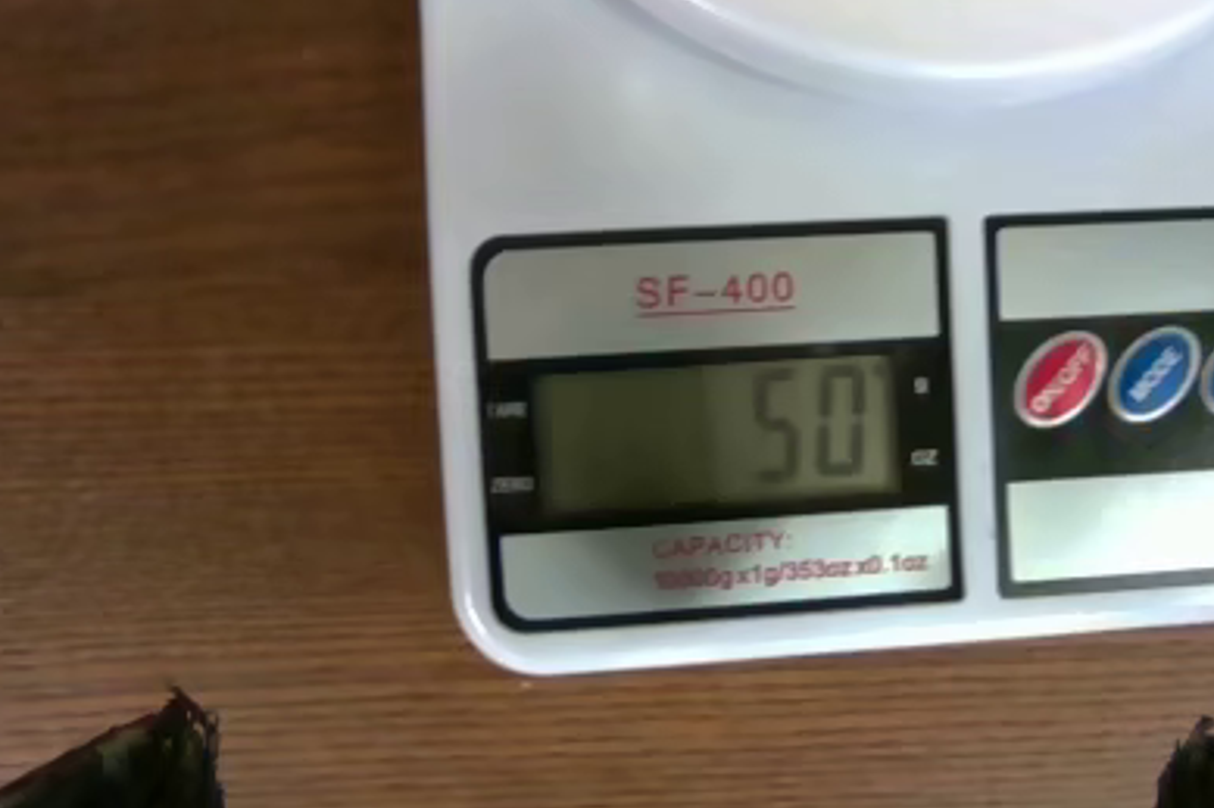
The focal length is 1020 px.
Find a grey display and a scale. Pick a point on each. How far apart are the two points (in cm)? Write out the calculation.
Grey display: at (734, 435), depth ≈ 14.6 cm
Scale: at (940, 176), depth ≈ 14.7 cm
Offset across the image ≈ 4.8 cm
Depth offset = 14.7 − 14.6 = 0.1 cm
Distance = √(offset across the image² + depth offset²) = √(4.8² + 0.1²) = 4.8 cm
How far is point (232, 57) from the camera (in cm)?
16.5
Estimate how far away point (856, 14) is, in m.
0.135
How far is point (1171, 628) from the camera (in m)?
0.167
